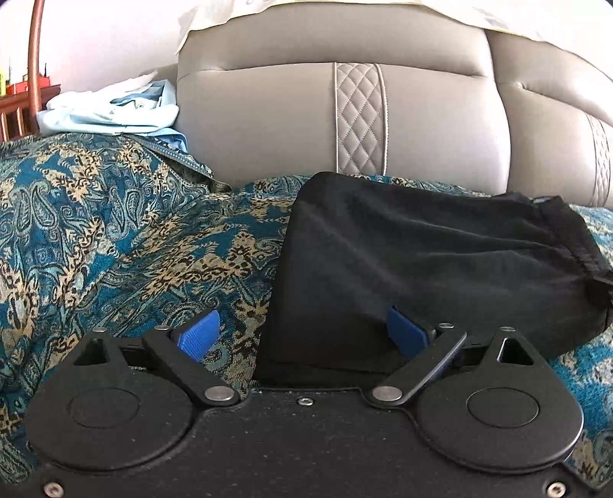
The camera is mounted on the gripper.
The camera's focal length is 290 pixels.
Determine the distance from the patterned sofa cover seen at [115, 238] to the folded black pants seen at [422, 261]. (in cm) 32.0 cm
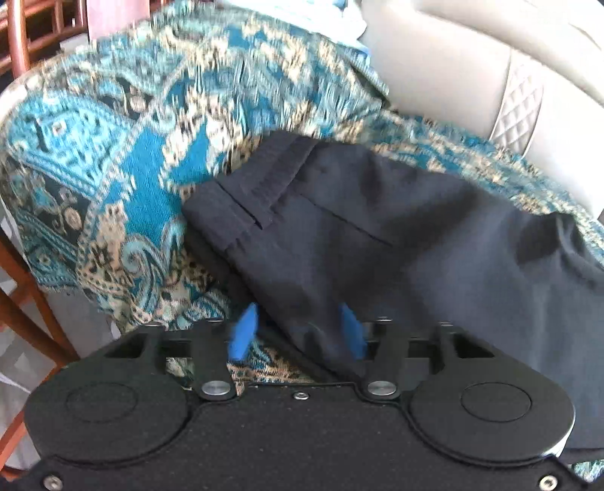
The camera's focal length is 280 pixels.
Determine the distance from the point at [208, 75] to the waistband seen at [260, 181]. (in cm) 12.4 cm
